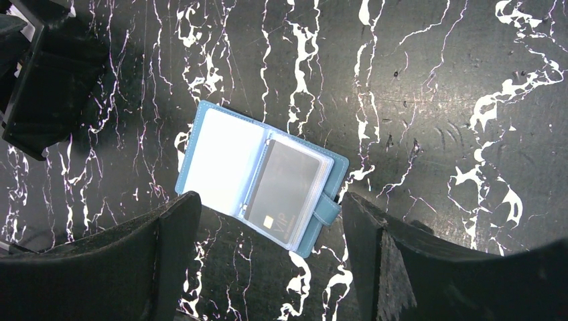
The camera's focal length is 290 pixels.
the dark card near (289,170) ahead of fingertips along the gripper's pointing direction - 8.3 centimetres.
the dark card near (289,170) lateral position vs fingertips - 1.3 centimetres right.
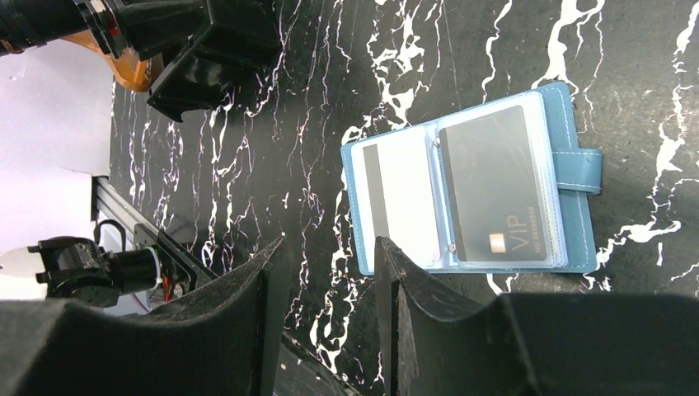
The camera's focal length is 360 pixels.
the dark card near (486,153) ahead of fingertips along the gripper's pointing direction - 7.2 centimetres.
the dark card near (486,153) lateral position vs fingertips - 8.9 centimetres right.
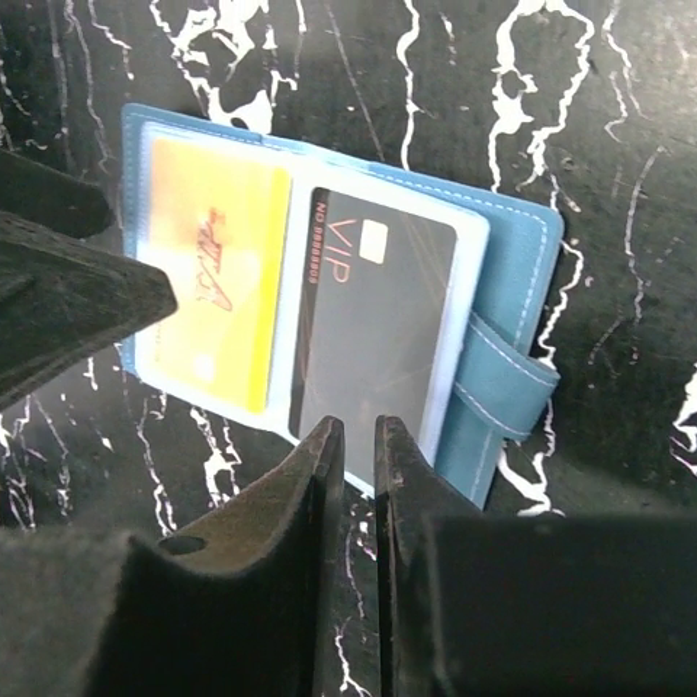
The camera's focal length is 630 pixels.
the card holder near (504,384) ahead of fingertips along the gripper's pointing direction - 1.9 centimetres.
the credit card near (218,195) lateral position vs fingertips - 4.6 centimetres left.
